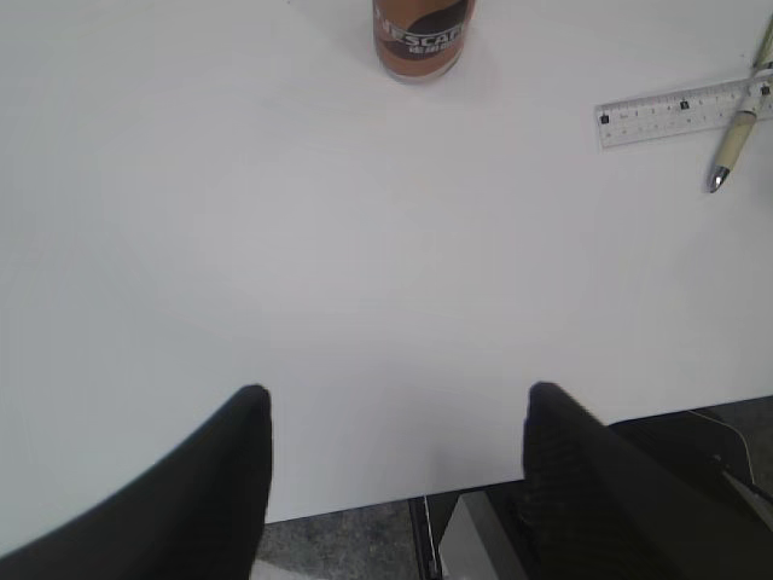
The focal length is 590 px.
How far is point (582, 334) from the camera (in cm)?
37.9
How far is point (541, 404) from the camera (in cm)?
10.8
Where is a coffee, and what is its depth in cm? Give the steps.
Location: (419, 36)
Edges: (375, 41), (464, 41)
Size in pixels = 464 - 375 = 89 px
Physical size ≈ 5.3 cm
Distance = focal length * physical size / size in pixels = 590 * 5.3 / 89 = 35.1 cm
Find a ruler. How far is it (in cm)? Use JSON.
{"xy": [676, 114], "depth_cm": 38.8}
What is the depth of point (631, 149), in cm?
38.7
